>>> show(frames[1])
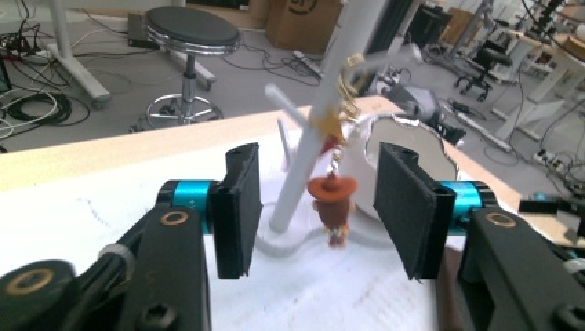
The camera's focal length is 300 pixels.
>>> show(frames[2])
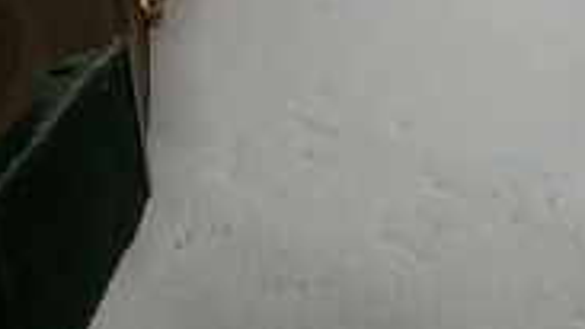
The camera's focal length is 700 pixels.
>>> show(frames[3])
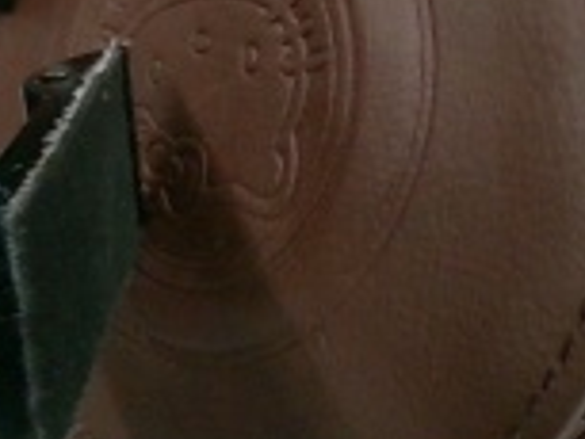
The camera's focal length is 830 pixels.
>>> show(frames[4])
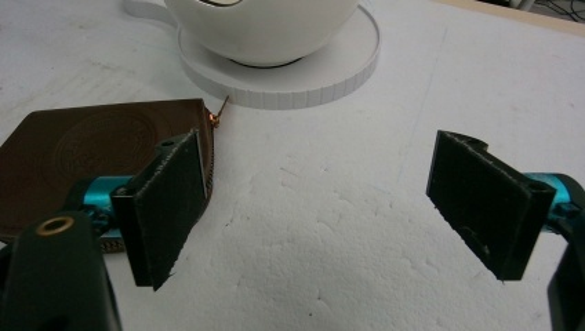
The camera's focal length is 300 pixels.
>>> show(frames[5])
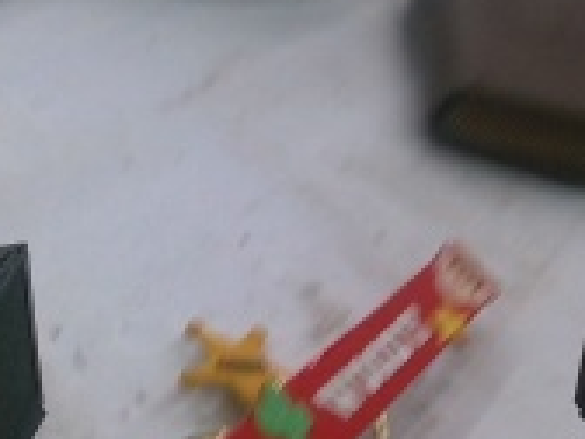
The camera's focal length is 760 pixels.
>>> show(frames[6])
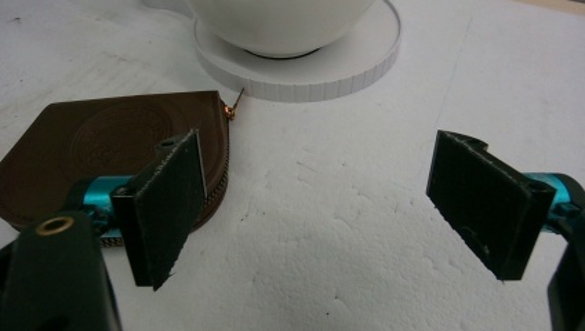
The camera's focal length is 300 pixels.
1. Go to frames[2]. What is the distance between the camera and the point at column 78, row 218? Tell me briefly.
8.8 cm or so.
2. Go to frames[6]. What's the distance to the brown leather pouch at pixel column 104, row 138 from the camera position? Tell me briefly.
Roughly 15.0 cm.
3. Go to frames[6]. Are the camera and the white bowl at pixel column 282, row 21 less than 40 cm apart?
yes
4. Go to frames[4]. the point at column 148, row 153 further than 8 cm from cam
yes
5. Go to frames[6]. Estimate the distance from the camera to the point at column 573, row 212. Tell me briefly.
Approximately 7.0 cm.
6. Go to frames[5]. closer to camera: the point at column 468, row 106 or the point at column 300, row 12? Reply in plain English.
The point at column 468, row 106, by the look of it.
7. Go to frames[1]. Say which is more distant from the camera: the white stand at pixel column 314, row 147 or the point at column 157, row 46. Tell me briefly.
The point at column 157, row 46, it's more distant.
